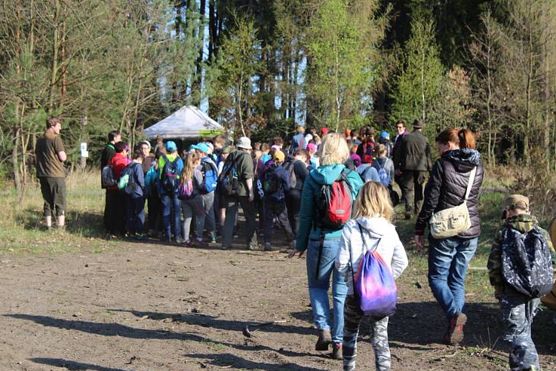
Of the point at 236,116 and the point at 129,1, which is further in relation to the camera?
the point at 236,116

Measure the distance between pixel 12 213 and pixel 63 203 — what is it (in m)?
1.94

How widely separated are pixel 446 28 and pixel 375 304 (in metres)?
36.9

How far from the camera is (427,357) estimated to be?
22.0 feet

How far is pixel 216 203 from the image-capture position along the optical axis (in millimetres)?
16085

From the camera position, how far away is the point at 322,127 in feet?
123

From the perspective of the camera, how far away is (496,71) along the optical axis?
2790 centimetres

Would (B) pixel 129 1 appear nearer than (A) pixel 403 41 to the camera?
Yes

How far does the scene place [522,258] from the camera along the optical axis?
5608 millimetres

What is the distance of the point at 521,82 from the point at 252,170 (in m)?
13.0

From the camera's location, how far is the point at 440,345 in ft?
23.2

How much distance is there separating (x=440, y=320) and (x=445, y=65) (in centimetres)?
3318

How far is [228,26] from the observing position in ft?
150

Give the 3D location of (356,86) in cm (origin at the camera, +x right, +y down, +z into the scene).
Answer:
(407, -515, 3727)

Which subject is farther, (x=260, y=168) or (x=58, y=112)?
(x=58, y=112)

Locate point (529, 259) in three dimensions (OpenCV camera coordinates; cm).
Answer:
(196, 57, 561)

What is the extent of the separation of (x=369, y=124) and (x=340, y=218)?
32.3 m

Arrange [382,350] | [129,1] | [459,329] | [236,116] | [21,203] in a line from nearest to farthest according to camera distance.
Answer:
[382,350] → [459,329] → [129,1] → [21,203] → [236,116]

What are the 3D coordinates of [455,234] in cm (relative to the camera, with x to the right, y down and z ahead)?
(172, 48, 698)

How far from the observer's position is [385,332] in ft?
18.1

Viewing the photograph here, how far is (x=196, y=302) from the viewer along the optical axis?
363 inches

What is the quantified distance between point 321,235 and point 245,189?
23.5 feet

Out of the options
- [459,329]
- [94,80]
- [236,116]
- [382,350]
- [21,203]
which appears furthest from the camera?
[236,116]
